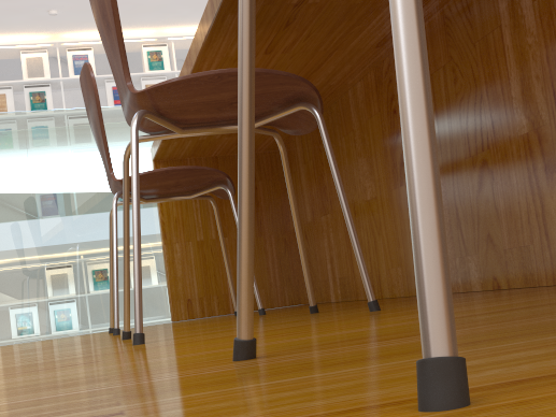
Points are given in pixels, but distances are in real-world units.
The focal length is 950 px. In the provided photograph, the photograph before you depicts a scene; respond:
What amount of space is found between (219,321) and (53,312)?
1.13m

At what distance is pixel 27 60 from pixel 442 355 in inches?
370

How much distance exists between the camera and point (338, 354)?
0.63m

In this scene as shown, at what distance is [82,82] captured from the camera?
99.8 inches

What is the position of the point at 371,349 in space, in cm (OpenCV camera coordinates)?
(6, 9, 63)

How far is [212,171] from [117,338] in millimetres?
597

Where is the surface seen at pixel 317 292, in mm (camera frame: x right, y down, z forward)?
(130, 276, 3108)

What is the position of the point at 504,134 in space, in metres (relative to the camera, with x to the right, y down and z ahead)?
(0.40, -0.13, 1.64)

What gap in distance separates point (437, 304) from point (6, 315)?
3.05 m

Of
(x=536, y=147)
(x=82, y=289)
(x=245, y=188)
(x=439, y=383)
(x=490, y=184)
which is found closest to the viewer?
(x=439, y=383)

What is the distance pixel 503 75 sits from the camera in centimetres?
163

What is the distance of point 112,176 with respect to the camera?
2488 mm

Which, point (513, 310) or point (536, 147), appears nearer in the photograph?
point (513, 310)

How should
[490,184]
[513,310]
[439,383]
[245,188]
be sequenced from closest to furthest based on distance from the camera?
[439,383]
[245,188]
[513,310]
[490,184]

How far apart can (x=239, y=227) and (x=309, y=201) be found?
2398mm

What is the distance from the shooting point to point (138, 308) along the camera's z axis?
4.59ft

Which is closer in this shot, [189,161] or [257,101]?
[257,101]

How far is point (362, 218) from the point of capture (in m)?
2.53

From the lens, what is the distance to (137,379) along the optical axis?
0.65 m

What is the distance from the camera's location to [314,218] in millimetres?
3047

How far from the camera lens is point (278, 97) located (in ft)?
5.11

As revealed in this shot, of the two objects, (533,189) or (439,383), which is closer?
(439,383)

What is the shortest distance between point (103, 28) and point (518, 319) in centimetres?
106
